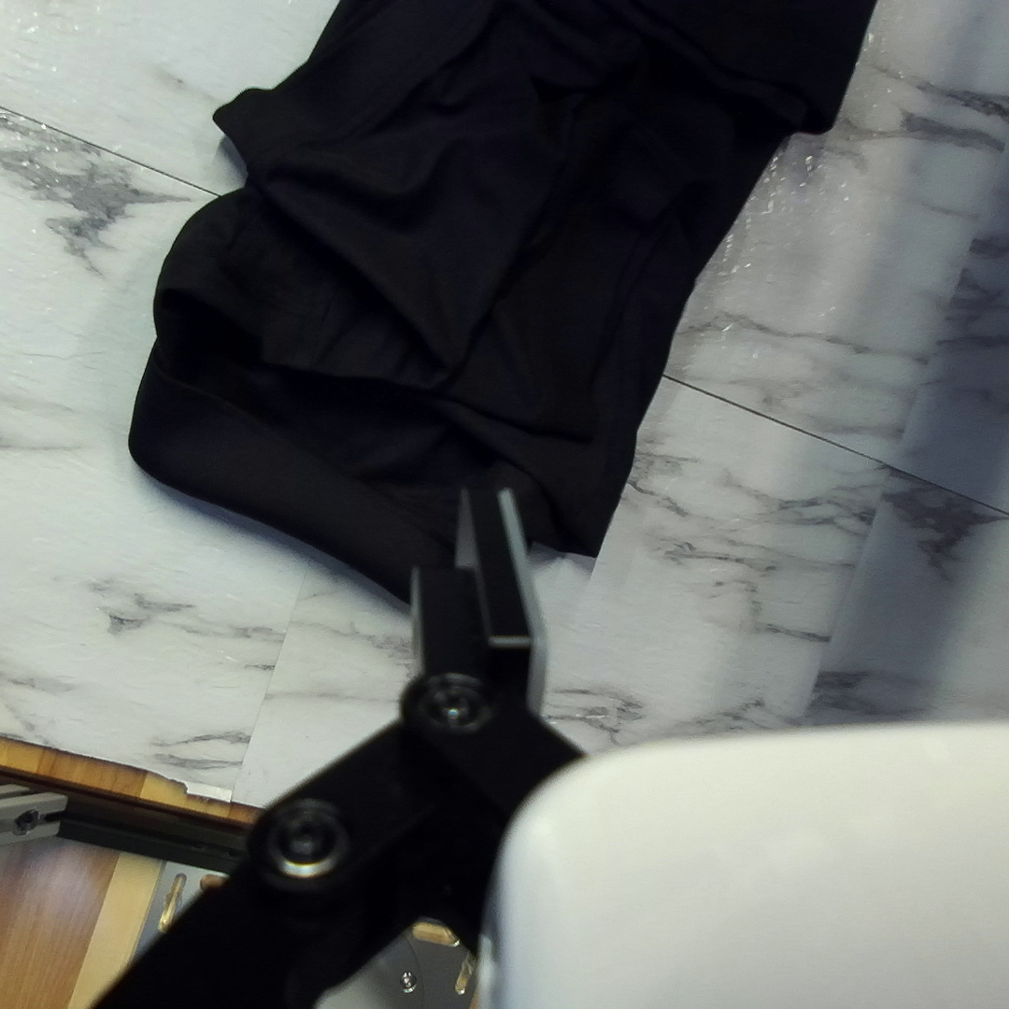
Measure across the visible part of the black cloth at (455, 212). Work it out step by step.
Physical size ≈ 24.3 cm
Opposite edges: (229, 104), (678, 318)
Size in pixels = √((678 - 229)² + (318 - 104)²) = 497 px
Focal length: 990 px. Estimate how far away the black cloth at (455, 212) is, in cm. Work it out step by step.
Distance from the camera = focal length · physical size / size in pixels = 990 · 24.3 / 497 = 48.4 cm
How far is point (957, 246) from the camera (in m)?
0.562
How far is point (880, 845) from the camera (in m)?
0.068
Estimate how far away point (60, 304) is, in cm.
44.2
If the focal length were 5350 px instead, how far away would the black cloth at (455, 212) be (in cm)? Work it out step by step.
Distance from the camera = focal length · physical size / size in pixels = 5350 · 24.3 / 497 = 261.6 cm
